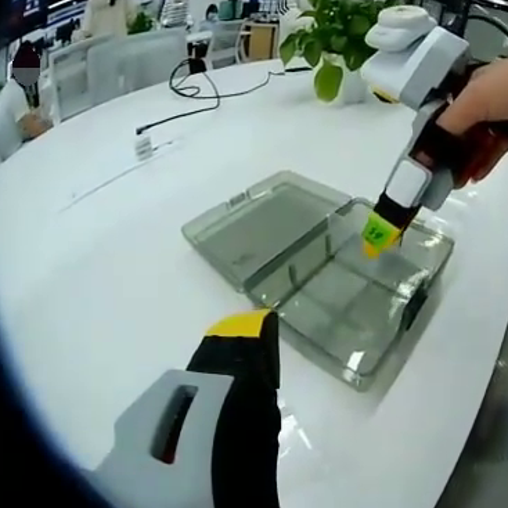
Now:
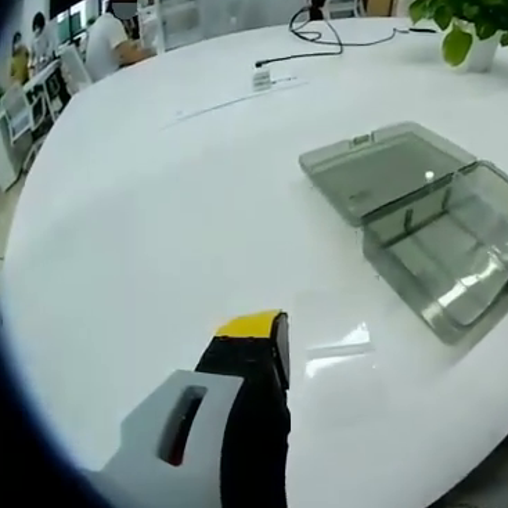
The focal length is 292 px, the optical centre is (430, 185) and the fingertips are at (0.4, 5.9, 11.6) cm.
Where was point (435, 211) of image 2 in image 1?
[320, 259]
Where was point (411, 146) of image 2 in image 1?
[287, 196]
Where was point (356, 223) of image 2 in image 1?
[241, 289]
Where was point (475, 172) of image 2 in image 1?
[352, 211]
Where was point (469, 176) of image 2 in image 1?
[348, 216]
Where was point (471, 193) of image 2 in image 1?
[351, 233]
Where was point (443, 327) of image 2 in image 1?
[351, 376]
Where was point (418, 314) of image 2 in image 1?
[323, 368]
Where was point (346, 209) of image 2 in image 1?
[232, 275]
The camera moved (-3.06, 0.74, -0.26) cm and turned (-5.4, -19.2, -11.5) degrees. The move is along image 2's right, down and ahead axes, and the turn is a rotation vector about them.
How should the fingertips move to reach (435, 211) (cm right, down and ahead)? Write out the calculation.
Same point in image 1: (320, 259)
Lens distortion: too large to triangulate
Estimated depth ≈ 30.1 cm
Right of the camera = (x − centre x) × depth / focal length = (435 − 430) × 30.1 / 292 = 0.5 cm
Down from the camera = (y − centre y) × depth / focal length = (211 − 185) × 30.1 / 292 = 2.7 cm
Offset = (right, down, depth) − fingertips = (0.5, 2.7, 30.1) − (0.4, 5.9, 11.6) = (0.1, -3.2, 18.5) cm
Would the fingertips close on that exact spot? no
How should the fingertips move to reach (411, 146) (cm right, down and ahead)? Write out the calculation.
Same point in image 1: (287, 196)
Lens distortion: too large to triangulate
Estimated depth ≈ 35.4 cm
Right of the camera ≈ -2.2 cm
Down from the camera ≈ -4.9 cm
Offset = (right, down, depth) − fingertips = (-2.2, -4.9, 35.4) − (0.4, 5.9, 11.6) = (-2.6, -10.8, 23.8) cm
Would the fingertips close on that exact spot? no
